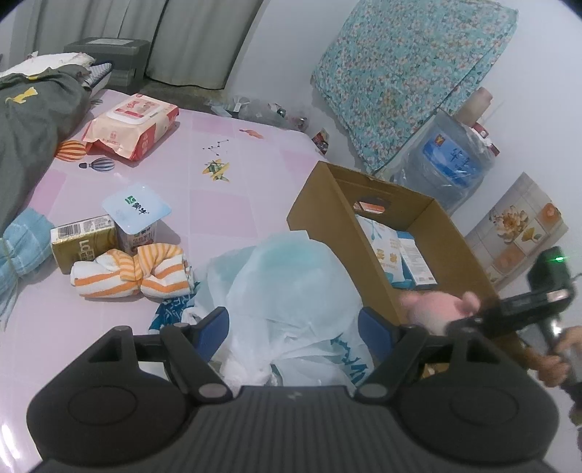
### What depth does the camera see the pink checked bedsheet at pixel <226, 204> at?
approx. 39.9 centimeters

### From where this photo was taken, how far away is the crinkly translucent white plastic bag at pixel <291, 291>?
approx. 20.6 centimeters

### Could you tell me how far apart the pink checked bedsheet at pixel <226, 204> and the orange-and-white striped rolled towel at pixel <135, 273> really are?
approx. 20.0 centimeters

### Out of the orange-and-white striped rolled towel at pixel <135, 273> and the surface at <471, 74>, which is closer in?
the orange-and-white striped rolled towel at pixel <135, 273>

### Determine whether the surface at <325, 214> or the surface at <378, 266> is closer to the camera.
the surface at <378, 266>

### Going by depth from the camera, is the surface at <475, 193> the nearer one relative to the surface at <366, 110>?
yes

